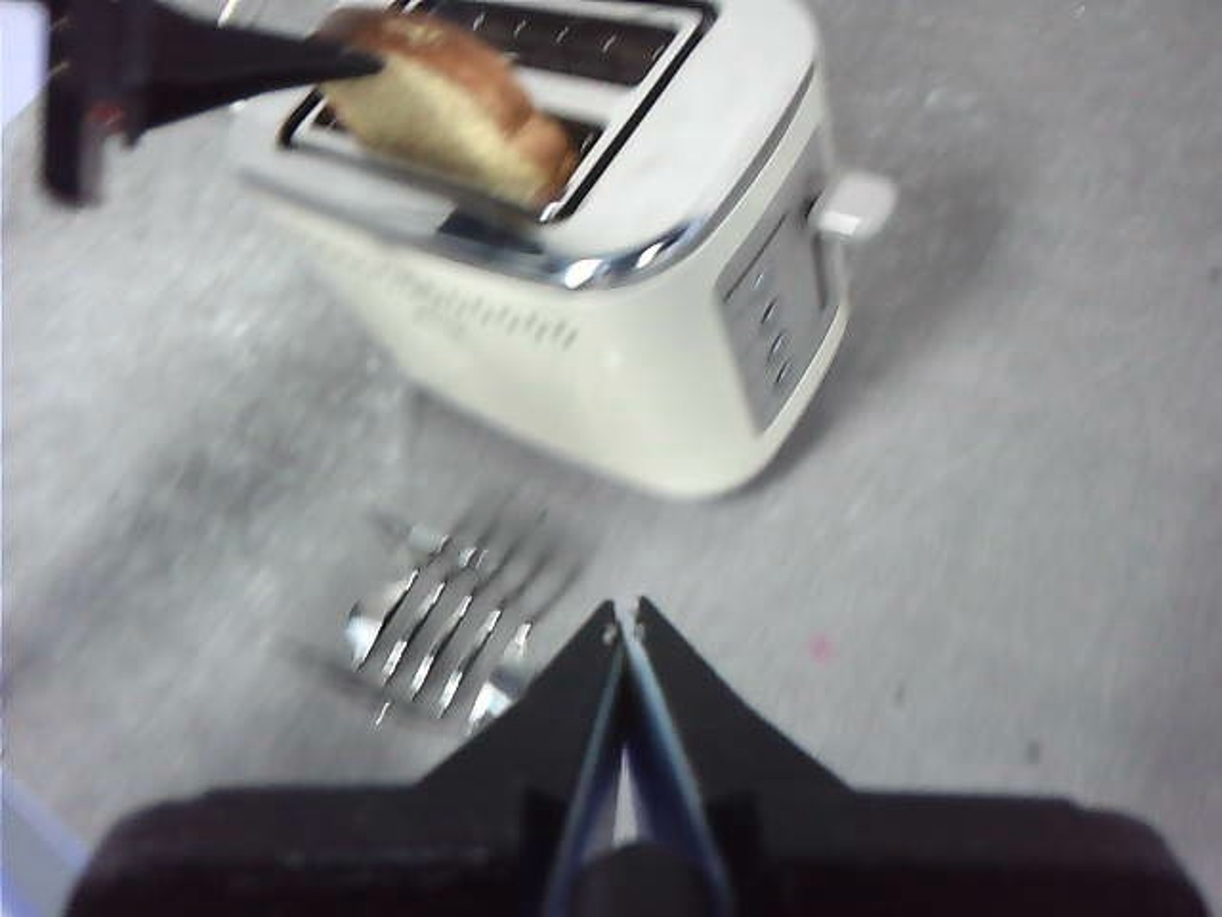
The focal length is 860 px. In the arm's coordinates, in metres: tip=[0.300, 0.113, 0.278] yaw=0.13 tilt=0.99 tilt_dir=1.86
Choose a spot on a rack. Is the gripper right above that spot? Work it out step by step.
Rack: pixel (443, 621)
Spot straight below the gripper: (780, 905)
Offset right in the picture ≈ -0.158 m
Offset up in the picture ≈ 0.133 m
Picture right, in the arm's axes = (cos(yaw), sin(yaw)) = (cos(0.13), sin(0.13)) = (0.992, 0.130)
Picture up, in the arm's axes = (-sin(yaw), cos(yaw)) = (-0.130, 0.992)
Move = offset right * picture right + offset up * picture up = -0.158 * (0.992, 0.130) + 0.133 * (-0.130, 0.992) = (-0.174, 0.111) m
Target = tip + move = (0.300, 0.113) + (-0.174, 0.111) = (0.126, 0.224) m
Distance to move = sqrt((-0.174)^2 + 0.111^2) = 0.206 m
Lined up (within 0.02 m)? 0.206 >= 0.02, so no
